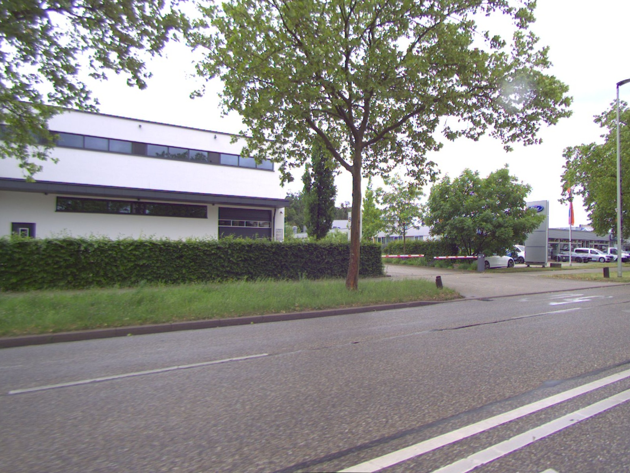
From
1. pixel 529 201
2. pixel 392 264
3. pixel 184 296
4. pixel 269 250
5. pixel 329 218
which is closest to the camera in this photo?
pixel 184 296

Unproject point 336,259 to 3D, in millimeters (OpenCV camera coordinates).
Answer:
(999, 991, 17495)

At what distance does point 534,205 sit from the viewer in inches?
1075

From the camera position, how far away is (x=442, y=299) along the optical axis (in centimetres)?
1194

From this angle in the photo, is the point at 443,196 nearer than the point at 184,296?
No

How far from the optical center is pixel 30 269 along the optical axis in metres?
12.4

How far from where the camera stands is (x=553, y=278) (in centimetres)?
1820

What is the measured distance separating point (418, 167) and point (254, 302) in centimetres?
833

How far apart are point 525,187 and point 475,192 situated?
3.19 m

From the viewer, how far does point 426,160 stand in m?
13.5

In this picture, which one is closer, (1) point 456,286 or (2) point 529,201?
(1) point 456,286

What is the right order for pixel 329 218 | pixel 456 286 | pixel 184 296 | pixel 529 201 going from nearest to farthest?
pixel 184 296
pixel 456 286
pixel 329 218
pixel 529 201

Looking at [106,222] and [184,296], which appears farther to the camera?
[106,222]

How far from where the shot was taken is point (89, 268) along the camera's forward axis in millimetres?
13104

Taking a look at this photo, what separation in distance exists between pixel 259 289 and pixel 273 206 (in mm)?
20606

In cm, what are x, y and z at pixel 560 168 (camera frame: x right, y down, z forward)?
(1835, -487, 2783)

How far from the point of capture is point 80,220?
25.7m

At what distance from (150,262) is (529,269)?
69.8ft

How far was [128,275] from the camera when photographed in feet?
45.1

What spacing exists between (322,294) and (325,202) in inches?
395

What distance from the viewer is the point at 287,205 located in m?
31.7

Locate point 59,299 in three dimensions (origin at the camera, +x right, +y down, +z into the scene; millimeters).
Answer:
(-5976, 1422, 9492)

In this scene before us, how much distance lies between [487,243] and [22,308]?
78.3 feet
